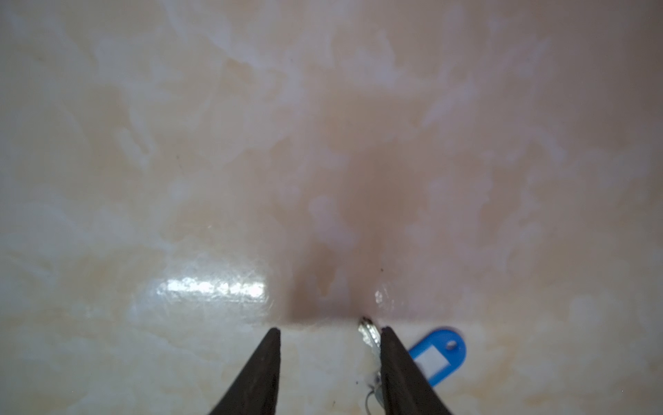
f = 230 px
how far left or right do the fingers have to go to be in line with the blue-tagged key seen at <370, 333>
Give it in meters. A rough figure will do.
0.02 meters right
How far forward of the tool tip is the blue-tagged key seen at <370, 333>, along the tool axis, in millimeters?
12 millimeters
